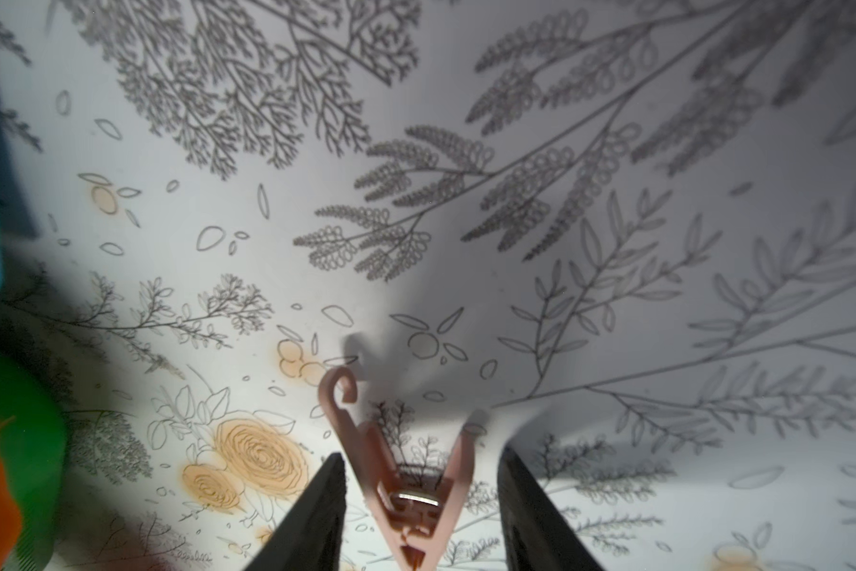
my fingertips and the pink clothespin: how far apart in m? Tell me briefly.
My estimate: 0.019 m.
